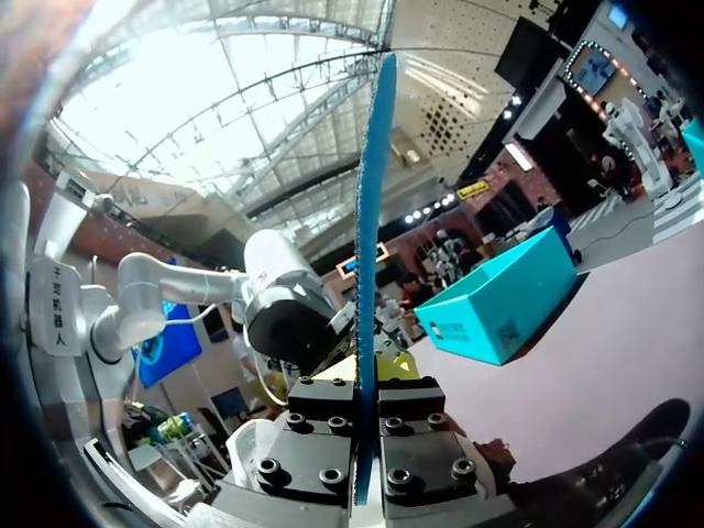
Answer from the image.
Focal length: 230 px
- Tell me the distance from the viewpoint to the spot at 229,238. [feet]
- 16.9 feet
- In terms of distance to the camera, which is greater: the spot at 188,182 or the spot at 289,217?
- the spot at 289,217
- How far is the spot at 395,228 from me, looking through this camera? [feet]
- 23.0 feet
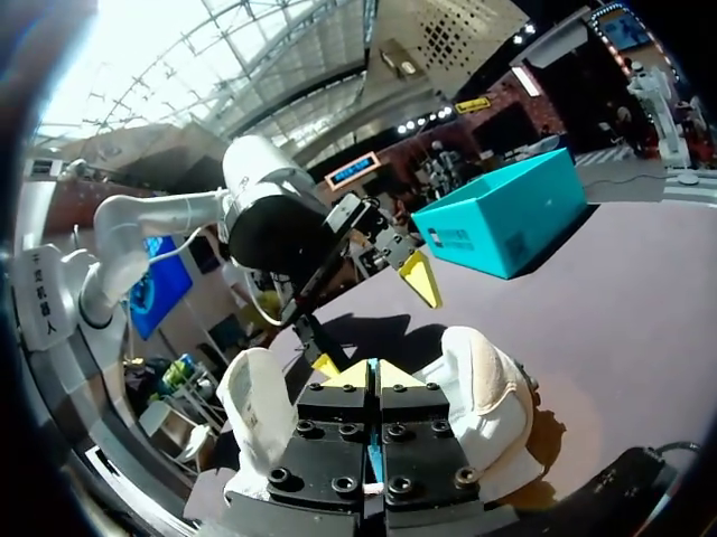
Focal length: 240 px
- Tell me the distance from the viewpoint to the spot at 345,278. [feet]
- 8.9 feet
- In terms of distance to the camera, which is greater: the spot at 512,407 or the spot at 288,147?
- the spot at 288,147
- How far is the spot at 244,369 from me, looking through this camera? [feet]
- 0.4 feet
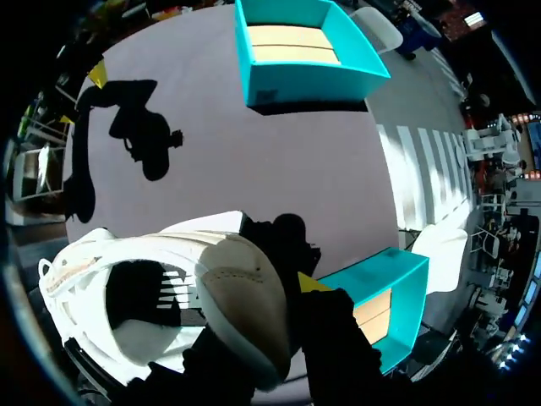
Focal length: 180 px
- Tell me the distance from the viewpoint to the spot at 431,187. [feet]
- 5.0 feet
- In terms of distance to the camera, which is greater: the spot at 352,189 or the spot at 393,277?
- the spot at 352,189
- How far is the spot at 167,131 from me, looking through this camera? [feet]
- 1.0 feet
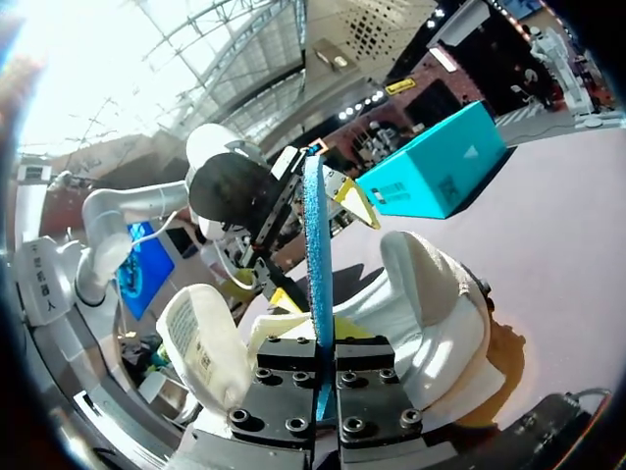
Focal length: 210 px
- Tell me the distance from the viewpoint to the spot at 294,367. [feet]
- 0.2 feet
- In terms of distance to the camera, which is greater: the spot at 476,270 or the spot at 433,262?
- the spot at 476,270
- How far is the spot at 370,74 from me, looking through this camera? [feet]
- 15.3 feet
